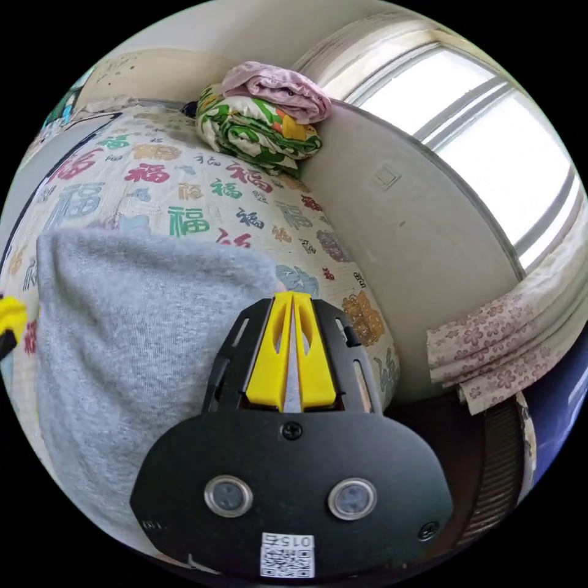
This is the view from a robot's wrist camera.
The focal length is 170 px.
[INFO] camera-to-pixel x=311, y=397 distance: 0.060 m
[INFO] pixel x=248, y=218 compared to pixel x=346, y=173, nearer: Pixel x=248, y=218
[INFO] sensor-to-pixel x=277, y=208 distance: 0.562 m
